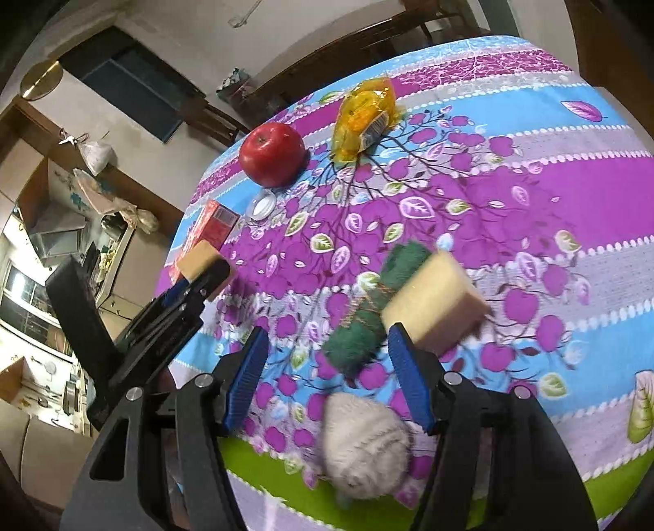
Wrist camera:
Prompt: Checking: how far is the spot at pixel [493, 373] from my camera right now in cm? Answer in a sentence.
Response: The distance from the camera to the spot at pixel [493, 373] is 10.6 cm.

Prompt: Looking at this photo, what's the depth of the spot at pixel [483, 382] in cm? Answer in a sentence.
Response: From the viewpoint of this photo, the spot at pixel [483, 382] is 10.8 cm away.

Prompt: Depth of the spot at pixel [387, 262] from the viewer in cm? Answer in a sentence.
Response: The camera sees the spot at pixel [387, 262] at a depth of 15.4 cm.

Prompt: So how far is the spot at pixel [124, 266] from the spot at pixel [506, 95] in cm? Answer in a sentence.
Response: distance from the spot at pixel [124, 266] to the spot at pixel [506, 95] is roughly 178.5 cm

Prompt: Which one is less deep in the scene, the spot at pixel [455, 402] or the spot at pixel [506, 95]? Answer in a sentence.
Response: Weighing the spot at pixel [455, 402] against the spot at pixel [506, 95] for camera distance, the nearer is the spot at pixel [455, 402].

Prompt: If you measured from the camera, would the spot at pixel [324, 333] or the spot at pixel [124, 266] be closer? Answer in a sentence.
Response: Checking the spot at pixel [324, 333] against the spot at pixel [124, 266], the one with less depth is the spot at pixel [324, 333].

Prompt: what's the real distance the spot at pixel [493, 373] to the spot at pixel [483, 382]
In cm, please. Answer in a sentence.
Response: Measured point to point, the spot at pixel [493, 373] and the spot at pixel [483, 382] are 0.7 cm apart.

